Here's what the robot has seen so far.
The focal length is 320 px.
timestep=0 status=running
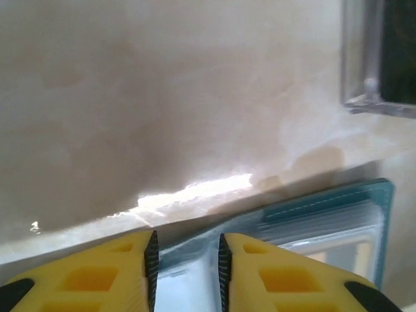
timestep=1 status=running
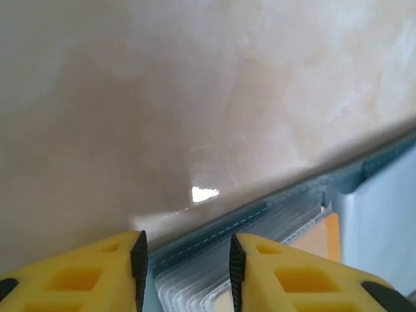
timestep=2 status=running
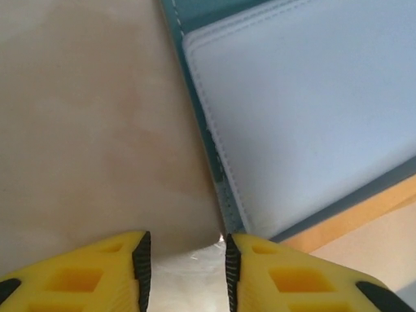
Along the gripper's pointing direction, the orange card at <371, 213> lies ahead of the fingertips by 1.3 cm.
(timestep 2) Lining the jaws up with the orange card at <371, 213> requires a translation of 6.0 cm right and 0.2 cm up.
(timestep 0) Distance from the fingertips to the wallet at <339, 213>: 6.1 cm.
